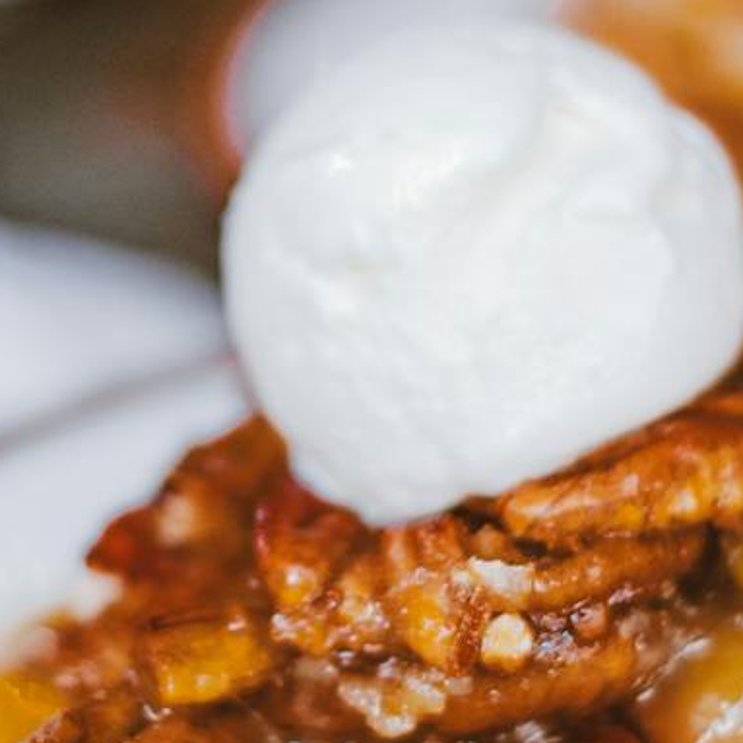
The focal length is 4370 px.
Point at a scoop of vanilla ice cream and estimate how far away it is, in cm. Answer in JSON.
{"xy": [480, 264], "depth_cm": 42.1}
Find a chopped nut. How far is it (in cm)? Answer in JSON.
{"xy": [709, 464], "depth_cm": 42.0}
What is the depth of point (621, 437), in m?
0.425
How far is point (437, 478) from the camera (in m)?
0.425
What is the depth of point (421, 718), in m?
0.418
